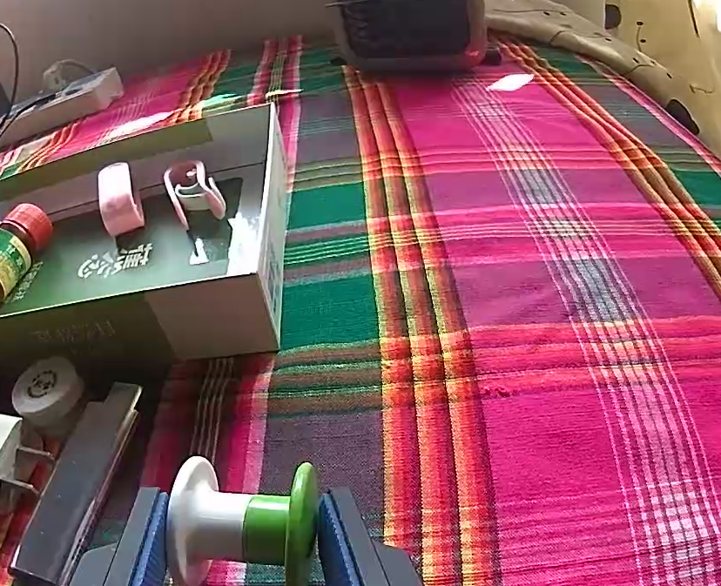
Could you tell me how far apart the surface at <641, 58> and the surface at <480, 275> really are?
Answer:
around 0.37 m
Estimate the distance between the camera and the surface at <369, 478>.
Answer:
around 0.14 m
What distance separates the surface at <480, 275> from the camera?
Answer:
around 0.20 m
What's the z-distance of the surface at <441, 204> from the camera?
Answer:
around 0.24 m
what is distance of the surface at <445, 184> to the camera
Answer:
around 0.26 m
If I'm looking through this camera, how far away is the surface at <134, 117>?
Answer:
around 0.42 m
What distance separates the surface at <317, 536> from the camera?
Answer:
around 0.11 m
